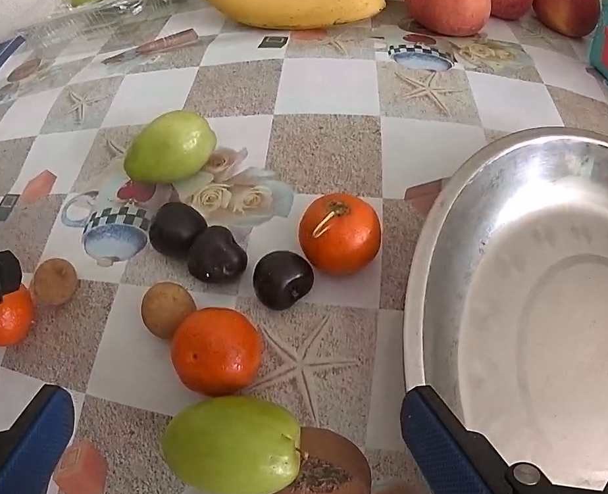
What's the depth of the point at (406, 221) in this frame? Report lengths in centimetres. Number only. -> 20.3
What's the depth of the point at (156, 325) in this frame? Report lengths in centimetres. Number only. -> 16.5
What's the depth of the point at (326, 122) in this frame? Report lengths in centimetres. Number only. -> 24.1
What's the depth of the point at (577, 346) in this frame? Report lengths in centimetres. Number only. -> 16.1
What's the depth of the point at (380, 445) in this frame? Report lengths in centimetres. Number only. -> 15.0
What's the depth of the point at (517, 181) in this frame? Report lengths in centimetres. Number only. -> 18.9
